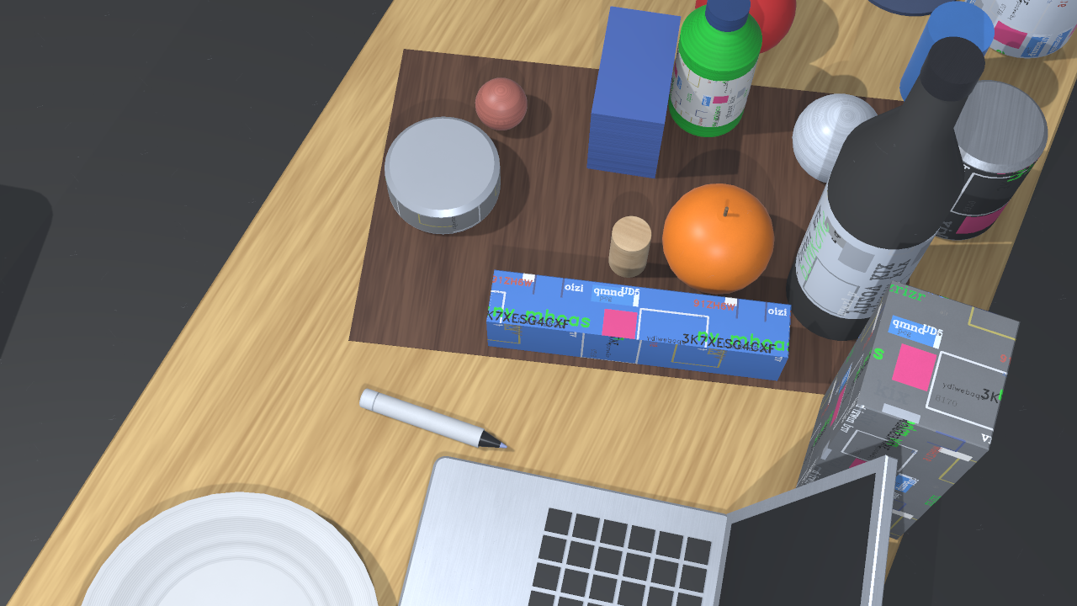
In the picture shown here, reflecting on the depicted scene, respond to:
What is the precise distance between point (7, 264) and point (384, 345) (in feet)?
4.15

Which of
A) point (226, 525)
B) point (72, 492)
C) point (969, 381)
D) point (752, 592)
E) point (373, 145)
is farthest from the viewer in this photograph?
point (72, 492)

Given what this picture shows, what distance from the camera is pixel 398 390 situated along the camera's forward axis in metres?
0.96

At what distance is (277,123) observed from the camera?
2.14m

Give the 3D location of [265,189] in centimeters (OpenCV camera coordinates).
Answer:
(-42.1, -17.4, 209.0)

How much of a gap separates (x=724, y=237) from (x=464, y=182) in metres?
0.20

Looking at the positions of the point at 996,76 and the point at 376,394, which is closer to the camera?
the point at 376,394

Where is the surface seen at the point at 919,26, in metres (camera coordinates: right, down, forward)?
(0.306, -0.222, 1.091)

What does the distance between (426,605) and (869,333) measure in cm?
33.6

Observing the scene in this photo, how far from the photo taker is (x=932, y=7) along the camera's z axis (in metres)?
1.09

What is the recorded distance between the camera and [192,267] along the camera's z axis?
2.04 m

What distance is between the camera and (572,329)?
0.93m

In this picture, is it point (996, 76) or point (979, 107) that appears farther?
point (996, 76)

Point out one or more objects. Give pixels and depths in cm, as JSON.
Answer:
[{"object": "box", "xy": [915, 396], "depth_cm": 74.9}, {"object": "cylinder", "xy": [629, 247], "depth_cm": 95.9}]

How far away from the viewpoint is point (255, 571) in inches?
35.65

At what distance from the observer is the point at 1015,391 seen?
196.7 centimetres

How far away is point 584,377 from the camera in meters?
0.97

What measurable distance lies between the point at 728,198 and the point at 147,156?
54.74 inches
